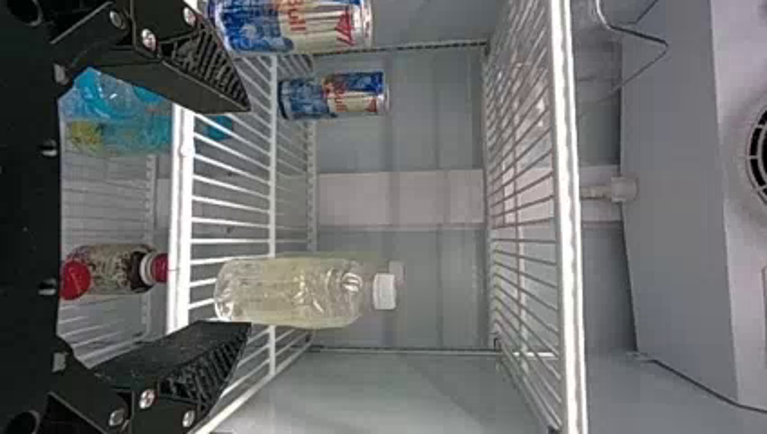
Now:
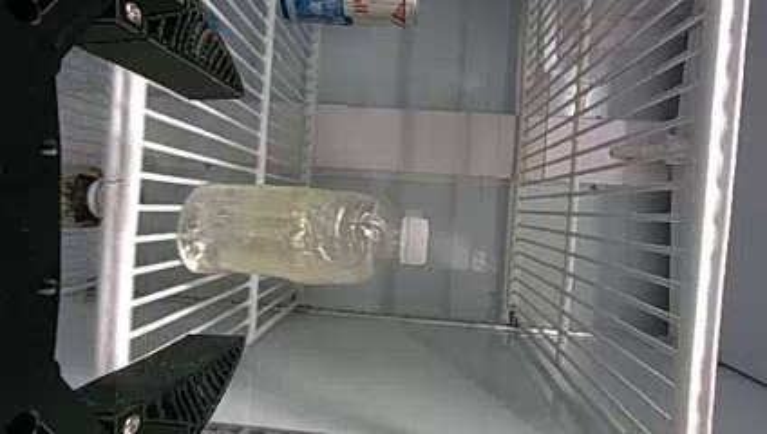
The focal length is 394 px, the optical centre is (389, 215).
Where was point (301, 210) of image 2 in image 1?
[299, 276]
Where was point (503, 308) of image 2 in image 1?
[489, 335]
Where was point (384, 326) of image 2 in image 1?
[385, 359]
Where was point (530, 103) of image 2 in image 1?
[493, 159]
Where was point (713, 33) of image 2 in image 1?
[556, 142]
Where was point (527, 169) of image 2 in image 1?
[496, 214]
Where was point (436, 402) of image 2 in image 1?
[417, 416]
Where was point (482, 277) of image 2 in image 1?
[469, 309]
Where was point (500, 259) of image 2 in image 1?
[483, 292]
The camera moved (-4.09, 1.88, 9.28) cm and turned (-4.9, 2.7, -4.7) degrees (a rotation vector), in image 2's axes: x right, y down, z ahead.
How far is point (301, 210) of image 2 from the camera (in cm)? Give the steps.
Match in image 1: (299, 276)
Lens distortion: small
Corrected for the turn = (299, 276) rotated by (4.9, -2.7, 4.7) degrees = (277, 234)
Disparity in x = 277 - 301 = -24 px
Pixels from centre = 277 - 389 = -112 px
Depth = (focal length * move right - pixels from centre * move ahead) / disparity = (394 * (-4.09) - (-112) * 9.28) / (-24) = (-1611.46 - (-1039.36)) / (-24) = -572.1 / (-24) = 23.8 cm
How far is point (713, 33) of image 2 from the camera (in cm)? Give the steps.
Match in image 1: (556, 142)
Lens distortion: small
Corrected for the turn = (556, 142) rotated by (4.9, -2.7, 4.7) degrees = (544, 122)
Disparity in x = 544 - 713 = -169 px
Pixels from centre = 544 - 389 = 155 px
Depth = (focal length * move right - pixels from centre * move ahead) / disparity = (394 * (-4.09) - 155 * 9.28) / (-169) = (-1611.46 - 1438.4) / (-169) = -3049.86 / (-169) = 18.0 cm
